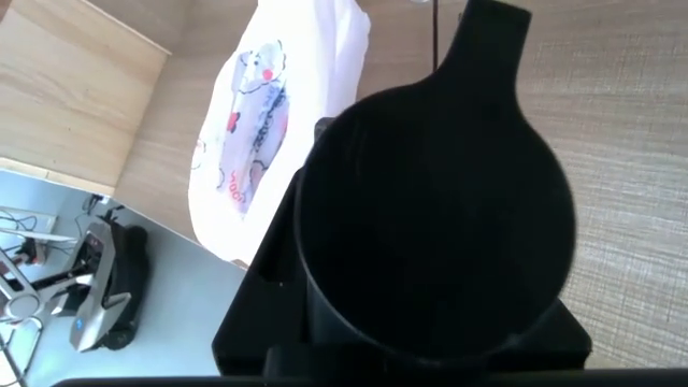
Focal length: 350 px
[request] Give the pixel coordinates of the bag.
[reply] (269, 118)
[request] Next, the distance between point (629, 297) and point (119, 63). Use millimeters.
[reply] 845
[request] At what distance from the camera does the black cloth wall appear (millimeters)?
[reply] Not in frame
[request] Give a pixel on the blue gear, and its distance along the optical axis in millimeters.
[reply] No blue gear in this image
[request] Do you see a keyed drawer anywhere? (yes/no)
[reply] No
